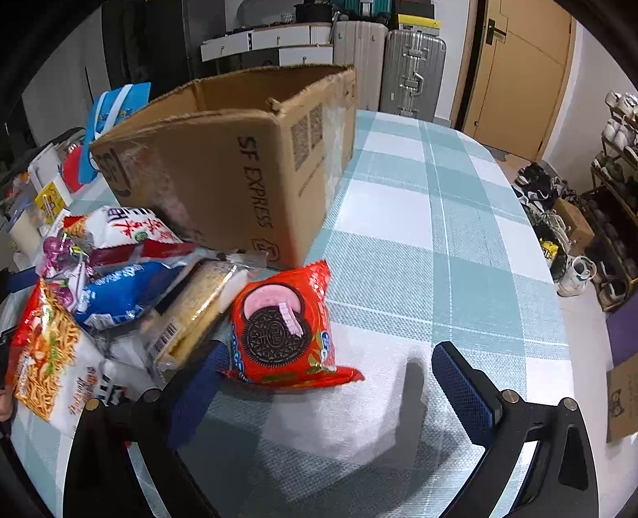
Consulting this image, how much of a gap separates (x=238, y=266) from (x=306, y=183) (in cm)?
5.5

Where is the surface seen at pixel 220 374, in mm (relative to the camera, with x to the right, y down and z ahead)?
(-45, 51, 96)

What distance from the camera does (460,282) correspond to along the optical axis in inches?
5.93

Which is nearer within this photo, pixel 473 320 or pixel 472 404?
pixel 472 404

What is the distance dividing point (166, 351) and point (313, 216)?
11.2 cm

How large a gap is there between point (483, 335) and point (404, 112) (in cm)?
155.0

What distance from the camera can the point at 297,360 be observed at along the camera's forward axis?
9.4cm

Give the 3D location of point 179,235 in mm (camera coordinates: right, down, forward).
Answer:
(-106, -19, 166)

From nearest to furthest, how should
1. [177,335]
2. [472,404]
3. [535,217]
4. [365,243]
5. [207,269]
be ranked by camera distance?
[472,404] < [177,335] < [207,269] < [365,243] < [535,217]

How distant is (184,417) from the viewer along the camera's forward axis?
0.059 m

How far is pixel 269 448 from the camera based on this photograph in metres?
0.090

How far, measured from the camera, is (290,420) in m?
0.100

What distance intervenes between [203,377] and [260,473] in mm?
57

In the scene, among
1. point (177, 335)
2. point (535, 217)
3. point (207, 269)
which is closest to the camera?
point (177, 335)

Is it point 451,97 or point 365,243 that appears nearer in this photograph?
point 365,243

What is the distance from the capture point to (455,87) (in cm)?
135.2

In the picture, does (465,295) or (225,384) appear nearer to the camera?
(225,384)

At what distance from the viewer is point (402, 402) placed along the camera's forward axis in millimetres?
103

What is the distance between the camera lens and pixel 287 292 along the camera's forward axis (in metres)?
0.115

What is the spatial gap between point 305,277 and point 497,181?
281 mm

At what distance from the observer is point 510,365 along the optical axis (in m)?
0.109

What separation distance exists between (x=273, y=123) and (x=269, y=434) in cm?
13.3

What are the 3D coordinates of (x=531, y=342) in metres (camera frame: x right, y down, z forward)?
(0.147, 0.055, 0.117)
